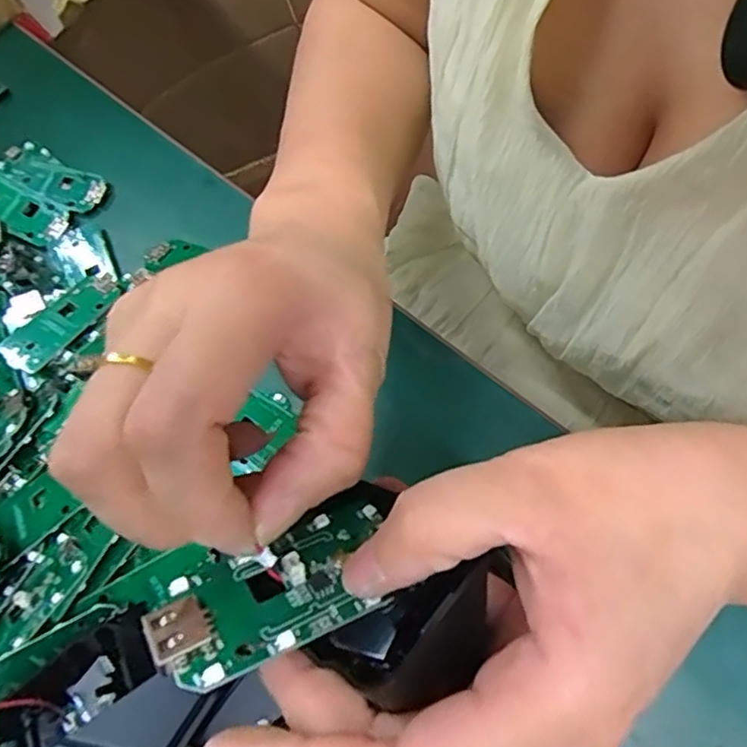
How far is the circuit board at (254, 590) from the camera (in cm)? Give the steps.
Opposite edges: (141, 620), (397, 495)
Actual size ~ 7.0 cm
Size in the image = sqrt((397 - 141)**2 + (620 - 495)**2) = 285 px
Focal length ~ 610 px
Distance from the camera = focal length * actual size / size in the image = 610 * 7.0 / 285 = 15.0 cm
